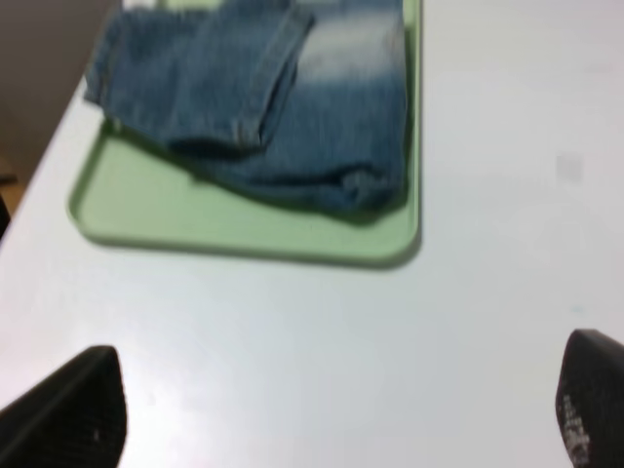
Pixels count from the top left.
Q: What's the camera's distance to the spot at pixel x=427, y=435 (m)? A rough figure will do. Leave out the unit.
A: 0.35
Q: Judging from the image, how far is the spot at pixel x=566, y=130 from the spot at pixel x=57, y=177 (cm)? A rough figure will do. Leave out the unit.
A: 42
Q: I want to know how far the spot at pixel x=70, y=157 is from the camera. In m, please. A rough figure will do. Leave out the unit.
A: 0.48
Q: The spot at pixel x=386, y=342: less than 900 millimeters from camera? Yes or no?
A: Yes.
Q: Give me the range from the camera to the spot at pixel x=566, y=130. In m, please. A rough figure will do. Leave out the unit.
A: 0.50
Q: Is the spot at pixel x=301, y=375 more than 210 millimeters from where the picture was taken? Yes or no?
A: Yes.
